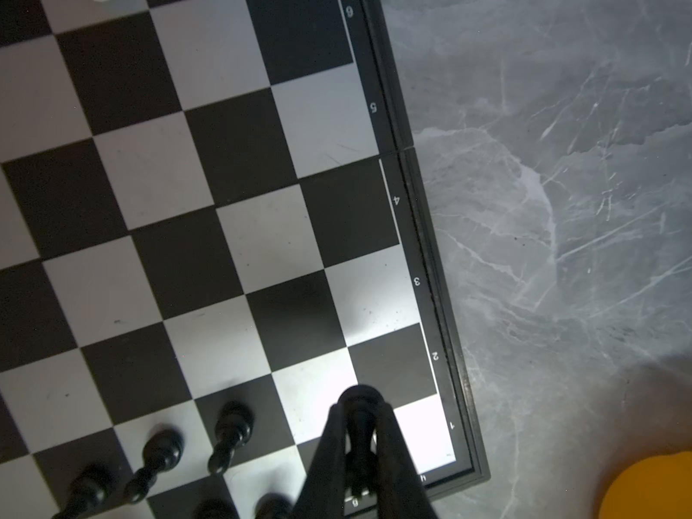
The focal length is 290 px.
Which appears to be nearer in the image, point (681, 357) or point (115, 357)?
point (115, 357)

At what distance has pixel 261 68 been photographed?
0.118m

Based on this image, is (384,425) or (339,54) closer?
(384,425)

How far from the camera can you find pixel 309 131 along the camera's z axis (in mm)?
122

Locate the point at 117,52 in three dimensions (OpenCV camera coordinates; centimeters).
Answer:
(-8.7, -7.4, 11.5)

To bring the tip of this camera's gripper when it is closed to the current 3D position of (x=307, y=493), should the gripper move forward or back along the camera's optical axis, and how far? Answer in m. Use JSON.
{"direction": "back", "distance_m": 0.032}

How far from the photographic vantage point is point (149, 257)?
0.126 m

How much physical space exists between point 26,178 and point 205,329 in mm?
87

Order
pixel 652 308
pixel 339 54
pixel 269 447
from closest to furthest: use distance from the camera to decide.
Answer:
pixel 339 54, pixel 269 447, pixel 652 308

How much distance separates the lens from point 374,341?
13.5cm

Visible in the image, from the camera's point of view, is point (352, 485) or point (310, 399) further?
point (310, 399)

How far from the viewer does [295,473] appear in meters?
0.142

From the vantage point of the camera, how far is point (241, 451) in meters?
0.139

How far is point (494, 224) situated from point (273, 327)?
12.2cm

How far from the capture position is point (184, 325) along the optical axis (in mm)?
130

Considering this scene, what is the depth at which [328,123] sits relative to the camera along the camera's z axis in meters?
0.121

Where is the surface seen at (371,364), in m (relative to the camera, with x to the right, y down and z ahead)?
(0.012, 0.046, 0.136)

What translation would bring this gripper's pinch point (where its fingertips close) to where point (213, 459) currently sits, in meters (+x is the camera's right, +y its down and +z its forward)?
(-0.055, 0.023, 0.021)

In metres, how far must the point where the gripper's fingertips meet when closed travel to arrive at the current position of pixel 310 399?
0.049

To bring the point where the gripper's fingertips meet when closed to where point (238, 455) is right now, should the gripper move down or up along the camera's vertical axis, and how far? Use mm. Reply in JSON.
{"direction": "down", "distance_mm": 36}

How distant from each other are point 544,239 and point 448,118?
0.081 metres

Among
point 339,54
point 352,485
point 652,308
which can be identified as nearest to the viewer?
point 352,485

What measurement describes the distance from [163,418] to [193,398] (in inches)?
0.62

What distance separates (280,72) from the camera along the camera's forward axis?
0.118 m

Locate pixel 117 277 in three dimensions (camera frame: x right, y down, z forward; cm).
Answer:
(-9.4, 0.7, 12.6)

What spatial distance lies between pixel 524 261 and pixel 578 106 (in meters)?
0.080

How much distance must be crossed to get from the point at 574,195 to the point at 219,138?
17.8cm
